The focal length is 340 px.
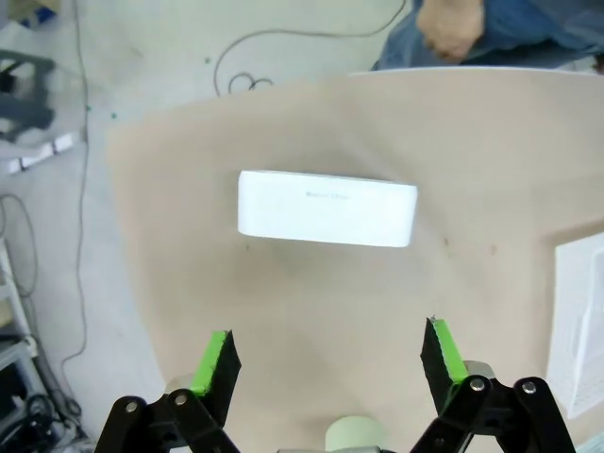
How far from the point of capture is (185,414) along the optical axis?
8.9 centimetres

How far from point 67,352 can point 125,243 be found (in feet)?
5.02

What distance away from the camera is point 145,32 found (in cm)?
114.3

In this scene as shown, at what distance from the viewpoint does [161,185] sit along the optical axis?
313mm

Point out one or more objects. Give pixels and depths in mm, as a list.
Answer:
- white box (325, 209): 245 mm
- cup (354, 435): 320 mm

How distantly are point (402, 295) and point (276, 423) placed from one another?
0.20 meters

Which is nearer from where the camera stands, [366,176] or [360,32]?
[366,176]

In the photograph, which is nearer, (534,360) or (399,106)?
(399,106)

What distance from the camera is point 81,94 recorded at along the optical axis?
1.18 meters

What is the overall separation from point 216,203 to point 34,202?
151.7 centimetres

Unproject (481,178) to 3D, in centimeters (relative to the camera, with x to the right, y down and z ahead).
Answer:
(18.1, -5.3, 31.1)

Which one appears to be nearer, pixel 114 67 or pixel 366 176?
pixel 366 176

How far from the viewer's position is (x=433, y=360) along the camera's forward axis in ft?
0.39

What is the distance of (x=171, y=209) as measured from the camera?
1.037ft

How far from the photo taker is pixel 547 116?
0.30 m

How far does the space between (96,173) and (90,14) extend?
77.0 centimetres

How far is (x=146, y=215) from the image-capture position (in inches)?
12.47

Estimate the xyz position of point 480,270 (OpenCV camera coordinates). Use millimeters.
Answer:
(186, 40, 323)
